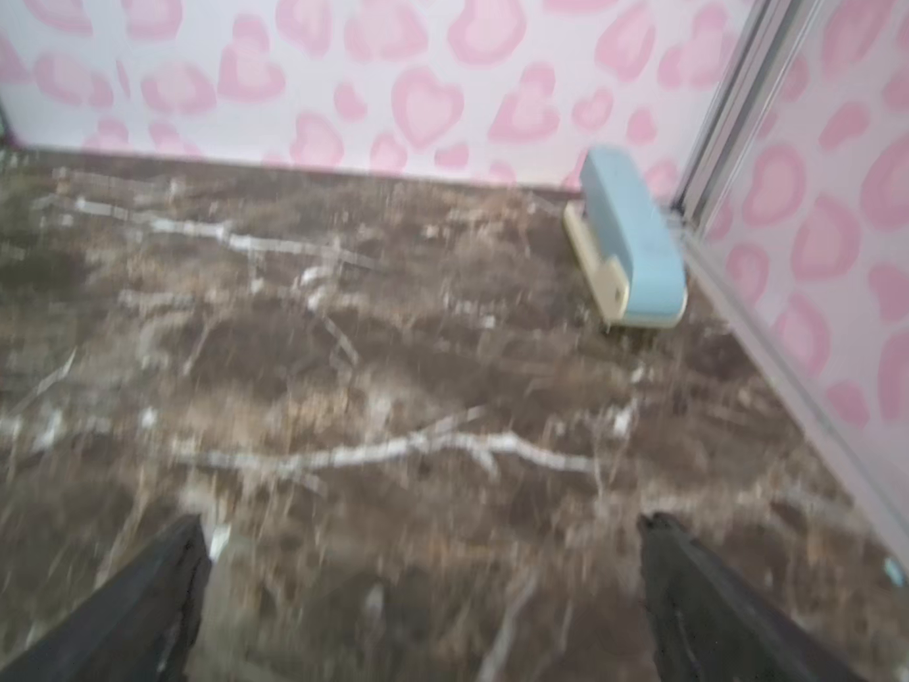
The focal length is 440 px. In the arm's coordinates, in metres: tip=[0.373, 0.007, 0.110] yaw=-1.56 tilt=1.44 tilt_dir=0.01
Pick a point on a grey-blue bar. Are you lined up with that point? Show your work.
Grey-blue bar: at (633, 241)
Going straight down, the gripper lands: below the image
Error right in the image ≈ 0.133 m
Error up in the image ≈ 0.201 m
Image right, in the arm's axes = (cos(yaw), sin(yaw)) = (cos(-1.56), sin(-1.56)) = (0.011, -1.000)
Image up, in the arm's axes = (-sin(yaw), cos(yaw)) = (1.000, 0.011)
Move = error right * image right + error up * image up = 0.133 * (0.011, -1.000) + 0.201 * (1.000, 0.011) = (0.202, -0.131) m
Target = tip + move = (0.373, 0.007) + (0.202, -0.131) = (0.575, -0.124) m
Length of the move = sqrt(0.202^2 + (-0.131)^2) = 0.241 m
Lined up (within 0.02 m)? 0.241 >= 0.02, so no
